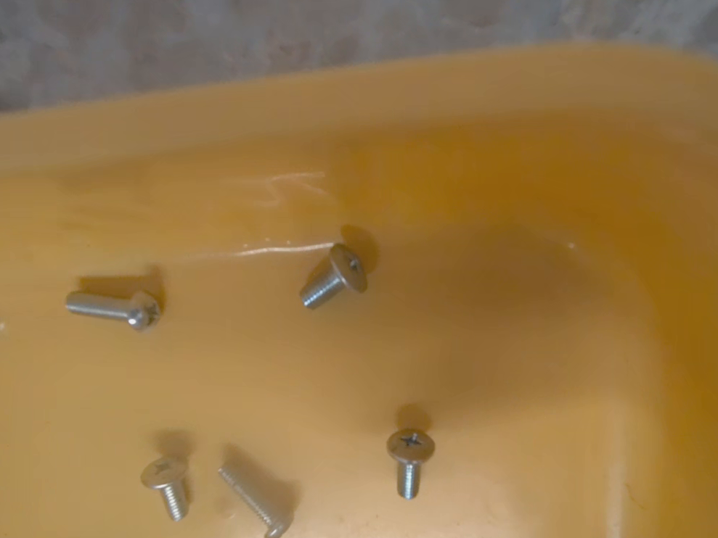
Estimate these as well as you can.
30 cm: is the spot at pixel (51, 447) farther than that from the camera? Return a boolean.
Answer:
false
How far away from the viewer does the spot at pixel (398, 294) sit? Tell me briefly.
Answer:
It's roughly 11.9 cm from the lens.
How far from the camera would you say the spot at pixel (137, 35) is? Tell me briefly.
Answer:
Roughly 12.7 cm from the viewpoint.
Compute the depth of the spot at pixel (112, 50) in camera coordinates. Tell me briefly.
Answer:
About 12.8 cm.
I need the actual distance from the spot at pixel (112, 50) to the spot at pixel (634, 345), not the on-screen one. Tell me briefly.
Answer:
Approximately 13.9 cm.
